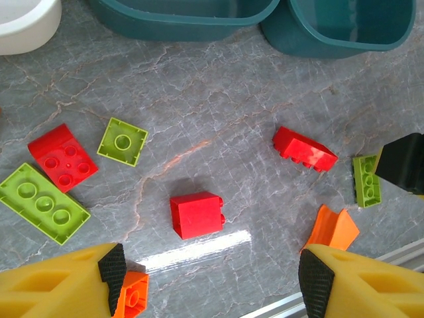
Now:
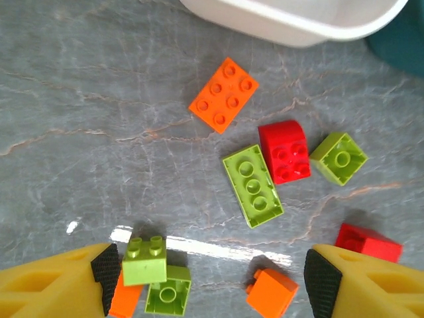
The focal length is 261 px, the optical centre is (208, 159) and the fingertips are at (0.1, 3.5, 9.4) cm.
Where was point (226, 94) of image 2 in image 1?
out of view
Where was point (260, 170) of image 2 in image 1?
[48, 185]
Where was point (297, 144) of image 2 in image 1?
[66, 147]
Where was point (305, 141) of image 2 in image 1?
[76, 140]
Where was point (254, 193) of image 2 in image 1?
[49, 209]
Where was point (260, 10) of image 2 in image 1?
out of view
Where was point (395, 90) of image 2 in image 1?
[161, 60]
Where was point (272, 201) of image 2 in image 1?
[77, 208]
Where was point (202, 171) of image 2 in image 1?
out of view
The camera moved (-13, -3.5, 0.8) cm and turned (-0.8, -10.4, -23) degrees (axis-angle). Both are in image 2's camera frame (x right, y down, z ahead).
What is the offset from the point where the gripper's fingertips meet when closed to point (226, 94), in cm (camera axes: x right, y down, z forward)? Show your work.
Match in image 1: out of view, so can't triangulate
Depth ≈ 19.3 cm
Right of the camera = (x - centre x) × depth / focal length = (226 - 208) × 19.3 / 261 = 1.3 cm
Down from the camera = (y - centre y) × depth / focal length = (94 - 159) × 19.3 / 261 = -4.8 cm
From the fingertips = (right, down, depth) - fingertips = (1.3, -4.8, 19.3) - (0.1, 3.5, 9.4) = (1.2, -8.3, 9.9) cm
If I closed now, would that point be between the fingertips? no
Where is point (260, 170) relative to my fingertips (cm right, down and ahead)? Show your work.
Match in image 1: (48, 185)
Lens distortion: small
Without the rotation = (48, 185) rotated by (0.8, 10.4, 23) degrees = (109, 129)
Parallax in x = 109 - 260 = -151 px
Pixels from centre = 109 - 208 = -99 px
Depth = (focal length × move right - pixels from centre × move ahead) / parallax = (261 × (-13) - (-99) × 0.8) / (-151) = (-3393 - (-79.2)) / (-151) = -3313.8 / (-151) = 21.9 cm
Right of the camera = (x - centre x) × depth / focal length = (260 - 208) × 21.9 / 261 = 4.4 cm
Down from the camera = (y - centre y) × depth / focal length = (170 - 159) × 21.9 / 261 = 0.9 cm
From the fingertips = (right, down, depth) - fingertips = (4.4, 0.9, 21.9) - (0.1, 3.5, 9.4) = (4.3, -2.6, 12.5) cm
If I closed now, would that point be between the fingertips? no
